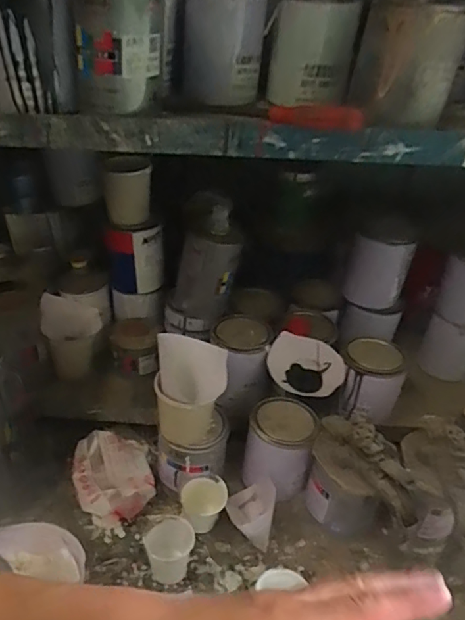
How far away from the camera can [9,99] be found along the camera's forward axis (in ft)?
2.062

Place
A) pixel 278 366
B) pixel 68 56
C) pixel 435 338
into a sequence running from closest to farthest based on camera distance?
1. pixel 68 56
2. pixel 278 366
3. pixel 435 338

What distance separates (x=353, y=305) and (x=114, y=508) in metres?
0.561

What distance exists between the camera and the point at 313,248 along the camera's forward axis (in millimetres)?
1167

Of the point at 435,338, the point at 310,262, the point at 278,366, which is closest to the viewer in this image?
the point at 278,366

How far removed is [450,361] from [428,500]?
1.198ft

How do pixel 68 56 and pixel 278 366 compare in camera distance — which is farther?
pixel 278 366

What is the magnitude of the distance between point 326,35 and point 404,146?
0.203 metres

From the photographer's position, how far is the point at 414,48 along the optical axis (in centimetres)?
58.8

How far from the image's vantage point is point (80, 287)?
950 mm

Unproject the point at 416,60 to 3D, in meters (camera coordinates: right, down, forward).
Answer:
(0.192, -0.261, 0.590)

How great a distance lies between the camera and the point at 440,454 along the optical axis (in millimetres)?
716

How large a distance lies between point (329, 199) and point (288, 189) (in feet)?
0.378

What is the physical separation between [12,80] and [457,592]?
0.872 metres

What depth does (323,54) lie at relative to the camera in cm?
72.9

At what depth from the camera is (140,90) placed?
602 millimetres

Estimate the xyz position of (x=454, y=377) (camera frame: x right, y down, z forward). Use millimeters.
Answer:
(435, 137, 1060)

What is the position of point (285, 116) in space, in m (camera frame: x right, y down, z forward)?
(0.055, -0.210, 0.591)

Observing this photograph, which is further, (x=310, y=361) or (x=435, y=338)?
(x=435, y=338)

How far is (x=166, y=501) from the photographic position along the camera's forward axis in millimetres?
790

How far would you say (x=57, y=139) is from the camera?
612mm

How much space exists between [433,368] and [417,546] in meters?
0.394

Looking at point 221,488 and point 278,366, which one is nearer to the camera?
point 221,488
